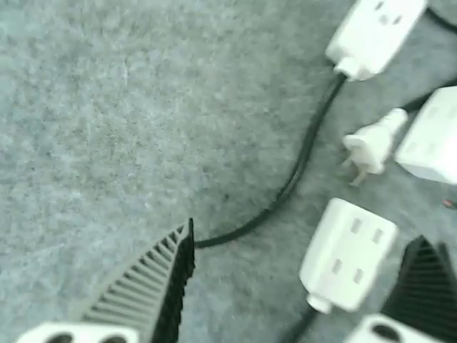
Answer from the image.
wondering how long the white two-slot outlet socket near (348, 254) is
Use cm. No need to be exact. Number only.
6

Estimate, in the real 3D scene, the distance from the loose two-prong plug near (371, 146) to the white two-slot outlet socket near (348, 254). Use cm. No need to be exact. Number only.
6

